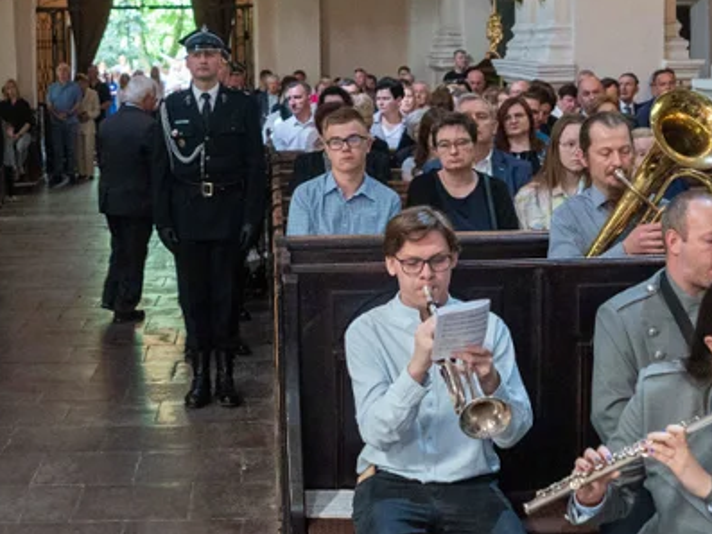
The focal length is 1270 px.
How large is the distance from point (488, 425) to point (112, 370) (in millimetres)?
4564

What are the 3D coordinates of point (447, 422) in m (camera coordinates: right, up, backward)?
(0.24, -0.41, -3.49)

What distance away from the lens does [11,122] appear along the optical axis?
16.8 meters

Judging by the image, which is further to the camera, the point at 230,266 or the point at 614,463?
the point at 230,266

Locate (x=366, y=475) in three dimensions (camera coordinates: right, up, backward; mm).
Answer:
(27, -574, -3586)

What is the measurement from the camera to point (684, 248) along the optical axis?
3.20m

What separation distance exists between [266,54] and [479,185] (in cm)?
1437

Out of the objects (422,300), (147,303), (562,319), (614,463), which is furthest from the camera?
(147,303)

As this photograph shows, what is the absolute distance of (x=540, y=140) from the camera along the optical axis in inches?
304

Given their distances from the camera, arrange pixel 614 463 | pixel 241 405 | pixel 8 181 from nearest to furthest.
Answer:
1. pixel 614 463
2. pixel 241 405
3. pixel 8 181

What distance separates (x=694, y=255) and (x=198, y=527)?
249cm

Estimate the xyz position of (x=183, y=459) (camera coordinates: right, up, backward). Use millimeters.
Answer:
(-772, -853, -5737)

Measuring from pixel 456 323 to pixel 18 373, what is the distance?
478cm

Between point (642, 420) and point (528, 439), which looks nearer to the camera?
point (642, 420)

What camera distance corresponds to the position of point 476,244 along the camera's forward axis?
4.66 meters

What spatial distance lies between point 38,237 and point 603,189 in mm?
8895

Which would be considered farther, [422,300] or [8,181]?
[8,181]

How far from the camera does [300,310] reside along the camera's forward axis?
401 cm

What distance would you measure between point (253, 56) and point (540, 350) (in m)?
16.0

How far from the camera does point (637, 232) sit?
4138 mm

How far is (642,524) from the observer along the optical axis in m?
3.20

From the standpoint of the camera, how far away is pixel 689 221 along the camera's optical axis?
3.19 meters

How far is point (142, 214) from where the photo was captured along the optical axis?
8342 millimetres
